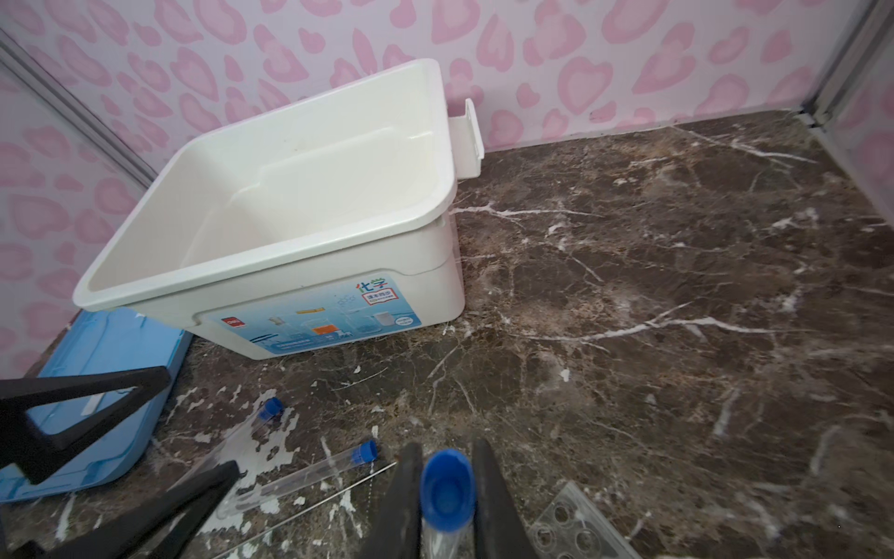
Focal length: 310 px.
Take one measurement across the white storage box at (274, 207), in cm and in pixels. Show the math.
Real size ≈ 25.8 cm
Edges: (254, 117), (306, 349)
Apparent size = √((306 − 254)² + (349 − 117)²) = 238 px
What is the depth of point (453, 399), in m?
0.303
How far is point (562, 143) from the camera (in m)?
0.472
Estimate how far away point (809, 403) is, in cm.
23.4
